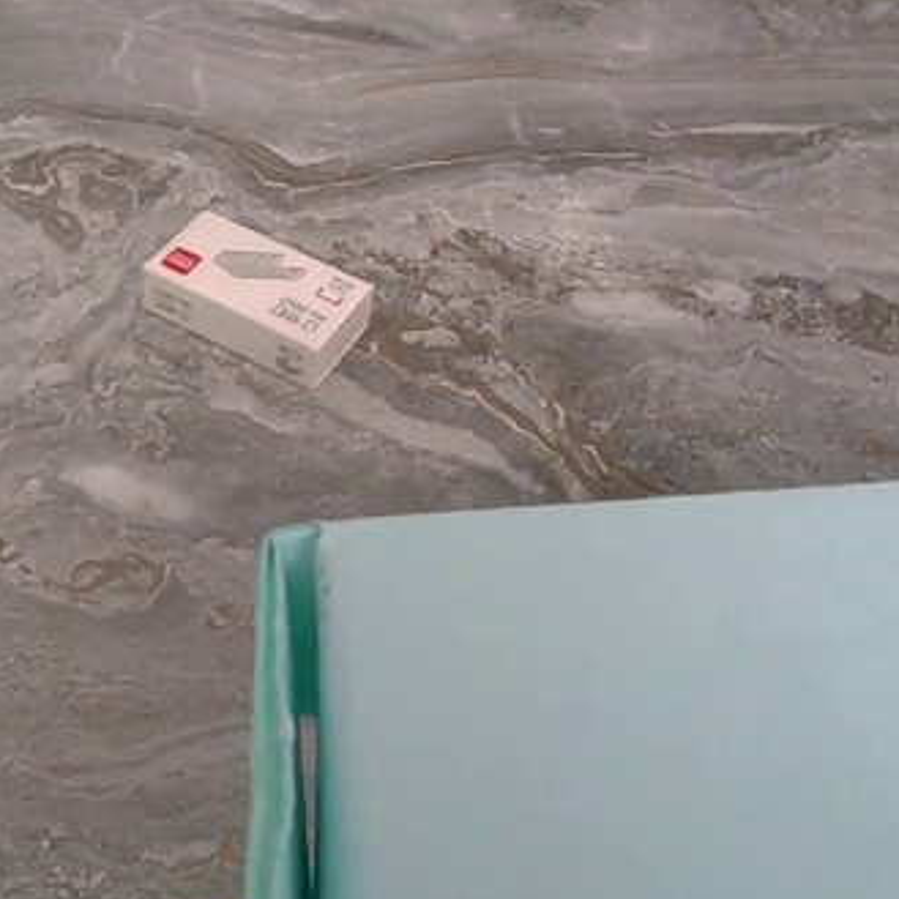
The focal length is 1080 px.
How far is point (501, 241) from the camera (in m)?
0.324
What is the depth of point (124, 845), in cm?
20.8
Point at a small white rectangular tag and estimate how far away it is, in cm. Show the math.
Position in the image: (258, 301)
Opposite edges: (156, 251), (354, 343)
Span in pixels = √((354 - 156)² + (343 - 251)²) = 218 px
True span ≈ 5.8 cm
Distance from the camera = focal length · true span / span in pixels = 1080 · 5.8 / 218 = 28.7 cm
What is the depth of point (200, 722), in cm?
22.5
